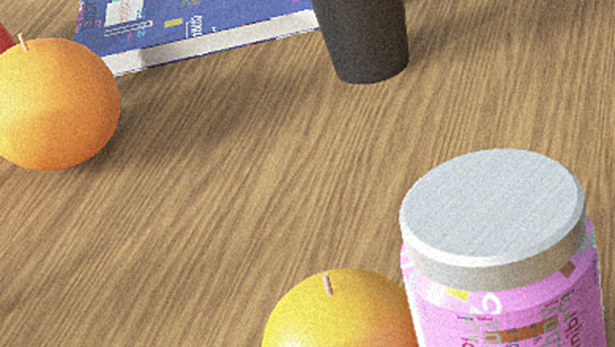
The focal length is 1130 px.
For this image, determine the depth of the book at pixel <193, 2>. around 31.9 in
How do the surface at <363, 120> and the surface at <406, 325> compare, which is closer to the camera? the surface at <406, 325>
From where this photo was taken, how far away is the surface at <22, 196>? around 26.8 in
